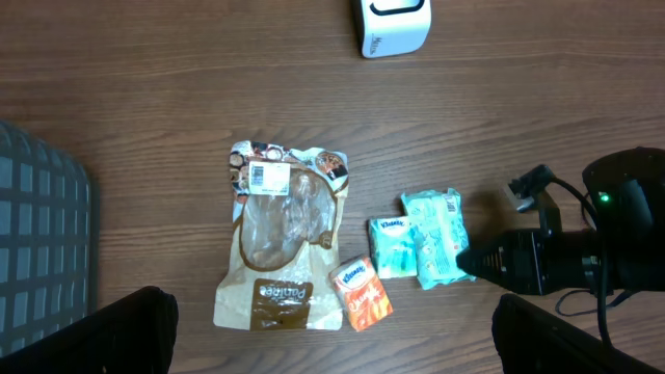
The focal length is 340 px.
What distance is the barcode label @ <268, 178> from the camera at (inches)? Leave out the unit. 16.1
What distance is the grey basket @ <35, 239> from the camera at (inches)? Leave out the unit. 11.4
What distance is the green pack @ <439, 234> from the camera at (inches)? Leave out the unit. 16.7
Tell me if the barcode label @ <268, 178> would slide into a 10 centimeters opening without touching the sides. Yes.
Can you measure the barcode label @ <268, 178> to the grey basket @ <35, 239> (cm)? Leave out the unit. 22.3
